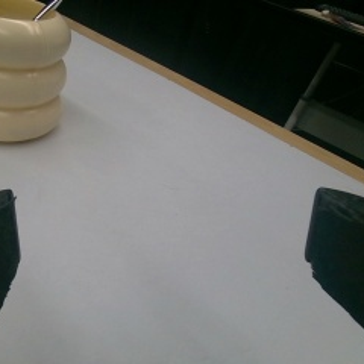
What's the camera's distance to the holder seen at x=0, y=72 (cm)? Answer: 22.3 cm
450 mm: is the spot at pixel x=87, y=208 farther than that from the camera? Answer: no
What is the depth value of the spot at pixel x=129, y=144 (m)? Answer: 0.324 m
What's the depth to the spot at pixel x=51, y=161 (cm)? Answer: 26.4 cm
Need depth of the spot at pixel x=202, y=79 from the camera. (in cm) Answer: 186.0 cm
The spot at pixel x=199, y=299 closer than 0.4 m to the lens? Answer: yes
